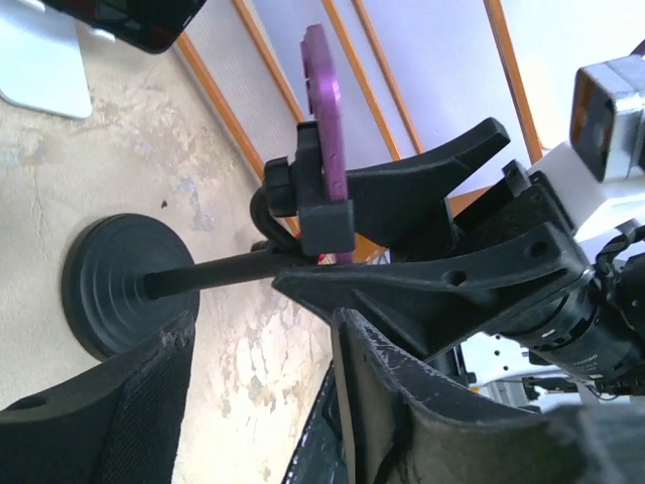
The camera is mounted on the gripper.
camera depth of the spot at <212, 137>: 457 millimeters
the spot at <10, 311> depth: 236 millimeters
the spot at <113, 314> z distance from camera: 283 millimeters
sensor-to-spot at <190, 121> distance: 430 millimeters
